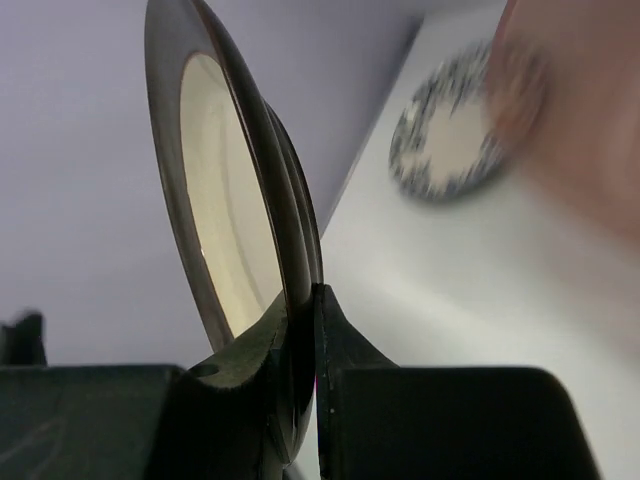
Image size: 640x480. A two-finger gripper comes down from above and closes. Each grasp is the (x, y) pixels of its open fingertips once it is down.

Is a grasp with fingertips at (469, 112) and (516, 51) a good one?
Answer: Yes

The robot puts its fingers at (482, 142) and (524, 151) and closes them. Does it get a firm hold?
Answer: Yes

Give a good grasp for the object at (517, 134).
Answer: [[469, 115], [525, 55]]

